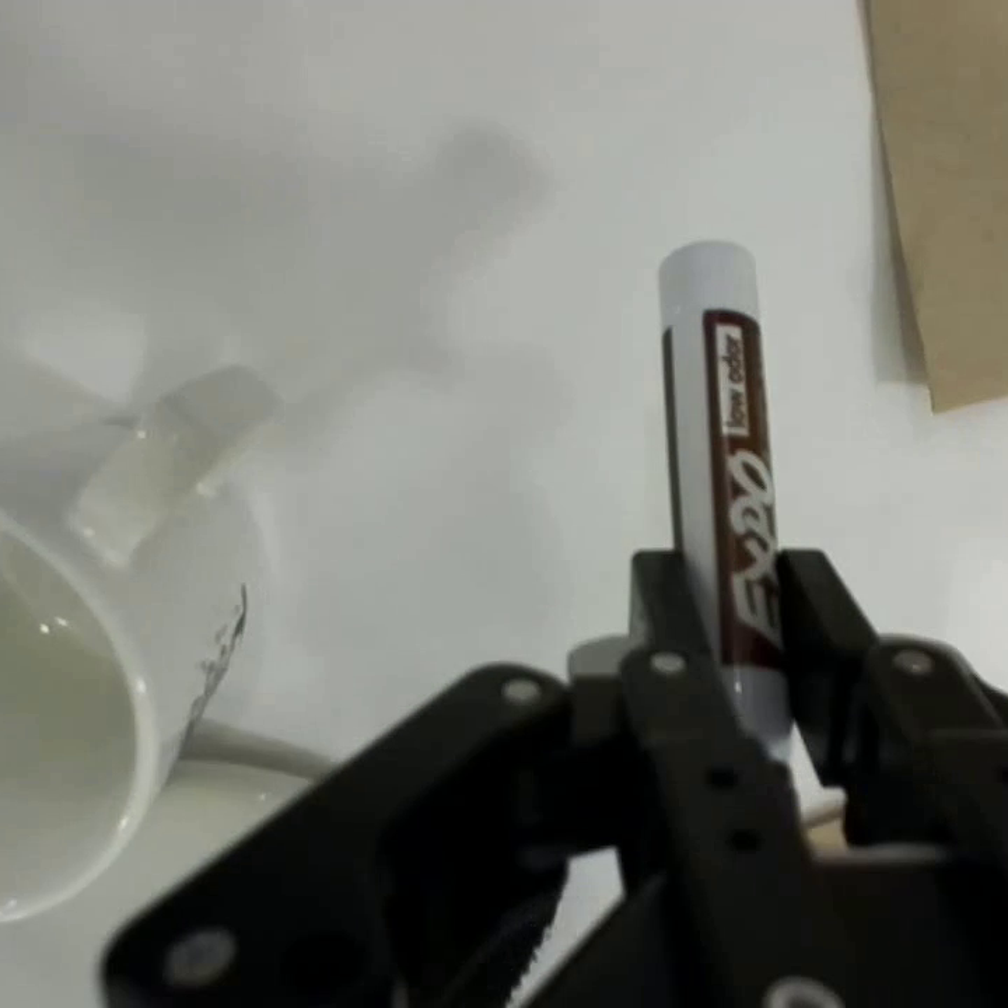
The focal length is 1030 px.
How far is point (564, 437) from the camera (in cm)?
25.6
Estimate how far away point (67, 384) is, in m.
0.265
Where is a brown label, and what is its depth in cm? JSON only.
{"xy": [746, 543], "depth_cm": 16.0}
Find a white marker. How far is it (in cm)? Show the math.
Location: (721, 478)
Endpoints: (670, 506), (772, 498)
Span in the image = sqrt((772 - 670)**2 + (506 - 498)**2) = 102 px
Actual span ~ 1.6 cm
Distance = focal length * actual span / span in the image = 1030 * 1.6 / 102 = 16.2 cm
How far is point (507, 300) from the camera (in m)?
0.248
